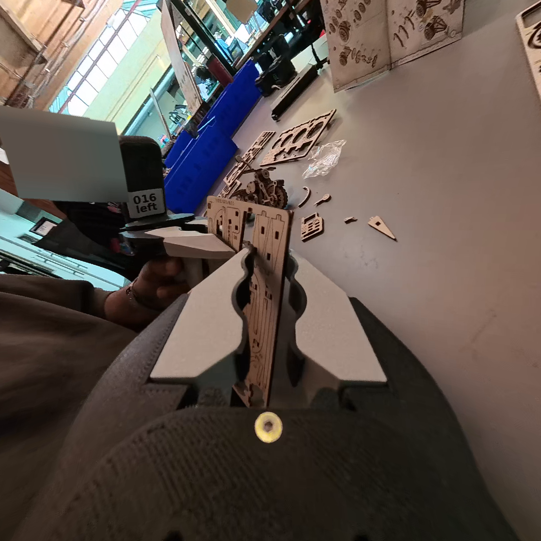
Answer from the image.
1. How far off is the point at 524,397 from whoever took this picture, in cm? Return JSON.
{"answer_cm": 9.9}
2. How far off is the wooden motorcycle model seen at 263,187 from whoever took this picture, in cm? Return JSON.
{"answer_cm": 32.2}
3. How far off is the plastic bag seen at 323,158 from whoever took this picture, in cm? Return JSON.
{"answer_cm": 31.2}
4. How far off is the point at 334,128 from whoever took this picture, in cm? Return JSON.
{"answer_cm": 34.5}
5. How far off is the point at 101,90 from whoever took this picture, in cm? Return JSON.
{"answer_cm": 484.9}
